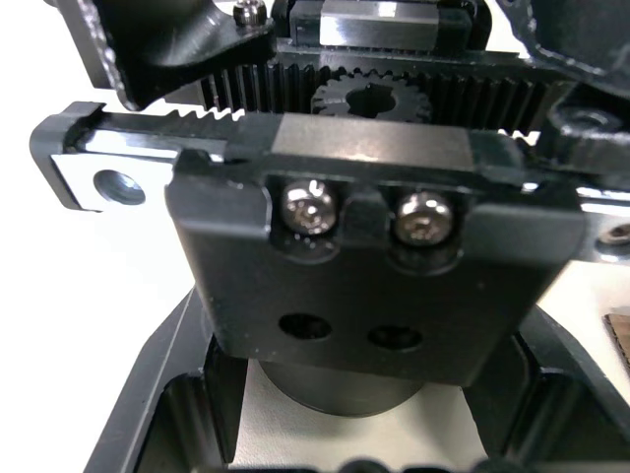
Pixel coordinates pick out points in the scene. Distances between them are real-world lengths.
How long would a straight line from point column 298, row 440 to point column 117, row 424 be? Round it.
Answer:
4 centimetres
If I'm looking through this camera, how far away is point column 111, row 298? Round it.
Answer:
10 centimetres
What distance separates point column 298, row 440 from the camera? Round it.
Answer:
8 centimetres
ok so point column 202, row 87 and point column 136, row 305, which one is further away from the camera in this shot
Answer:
Point column 136, row 305
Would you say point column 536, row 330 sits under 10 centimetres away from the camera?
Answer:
Yes
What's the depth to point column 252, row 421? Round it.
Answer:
8 centimetres
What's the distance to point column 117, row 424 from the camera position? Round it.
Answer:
5 centimetres
